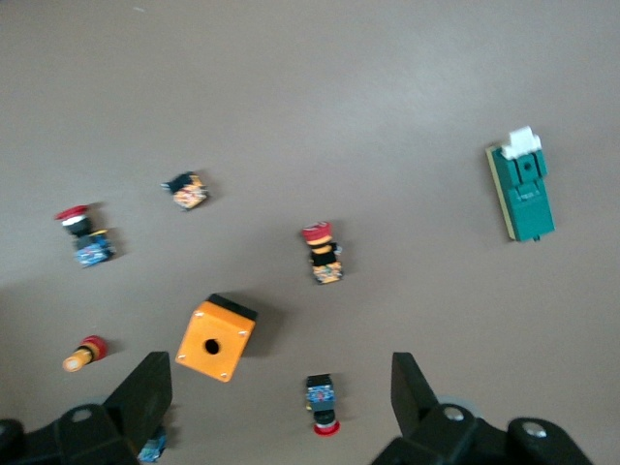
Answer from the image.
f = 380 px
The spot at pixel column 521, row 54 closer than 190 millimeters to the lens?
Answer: Nope.
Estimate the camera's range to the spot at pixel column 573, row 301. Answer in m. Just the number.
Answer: 0.495
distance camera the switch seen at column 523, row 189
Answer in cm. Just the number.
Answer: 44.1
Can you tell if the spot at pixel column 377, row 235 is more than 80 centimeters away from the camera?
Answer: Nope.
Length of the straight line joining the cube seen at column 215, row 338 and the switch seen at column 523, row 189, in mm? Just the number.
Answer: 412
